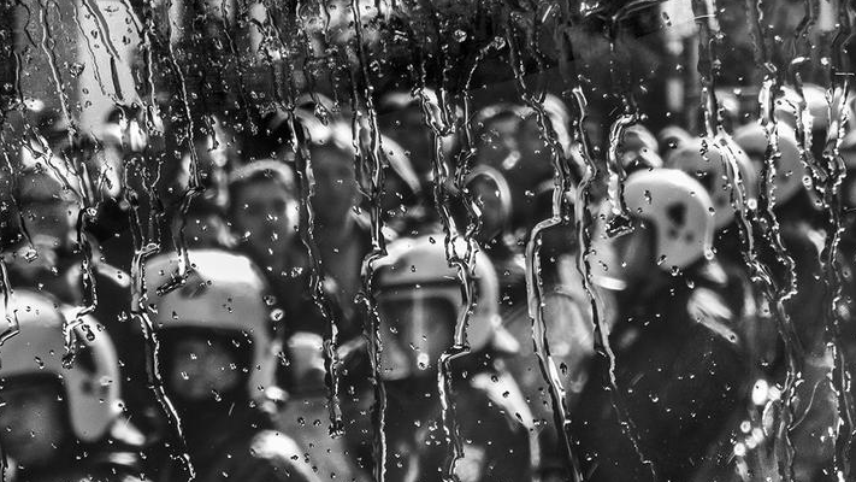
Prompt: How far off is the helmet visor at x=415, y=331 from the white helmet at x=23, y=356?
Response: 64 cm

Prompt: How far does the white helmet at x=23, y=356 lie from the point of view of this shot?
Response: 235 cm

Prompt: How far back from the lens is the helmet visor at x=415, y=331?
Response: 231 cm

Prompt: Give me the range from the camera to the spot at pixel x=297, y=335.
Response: 232 cm

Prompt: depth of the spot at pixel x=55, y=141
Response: 233 cm

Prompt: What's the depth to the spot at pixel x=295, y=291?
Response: 233 cm

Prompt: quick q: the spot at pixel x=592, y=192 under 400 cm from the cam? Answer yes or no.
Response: yes

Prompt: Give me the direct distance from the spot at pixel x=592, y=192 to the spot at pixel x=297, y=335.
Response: 52 cm

